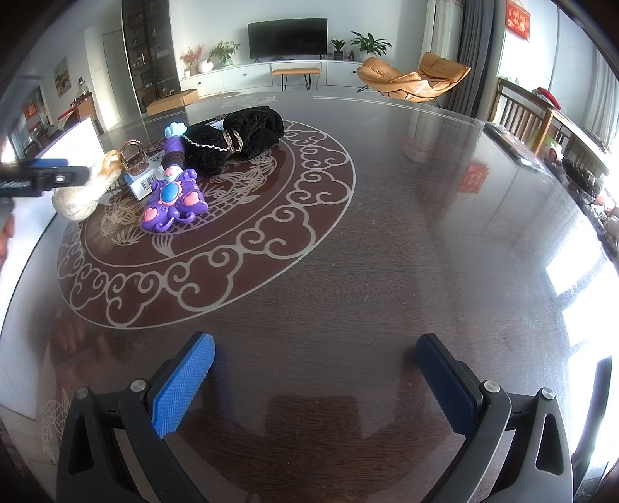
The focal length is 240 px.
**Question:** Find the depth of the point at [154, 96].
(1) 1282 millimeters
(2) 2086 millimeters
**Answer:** (2)

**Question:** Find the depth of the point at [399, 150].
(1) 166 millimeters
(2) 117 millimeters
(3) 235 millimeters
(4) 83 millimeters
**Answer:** (3)

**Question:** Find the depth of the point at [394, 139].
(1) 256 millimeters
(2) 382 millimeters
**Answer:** (1)

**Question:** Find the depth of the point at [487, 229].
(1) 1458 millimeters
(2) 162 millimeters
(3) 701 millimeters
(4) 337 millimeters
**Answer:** (2)

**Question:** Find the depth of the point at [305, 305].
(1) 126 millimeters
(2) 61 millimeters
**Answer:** (1)

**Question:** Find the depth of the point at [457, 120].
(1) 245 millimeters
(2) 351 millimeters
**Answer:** (2)

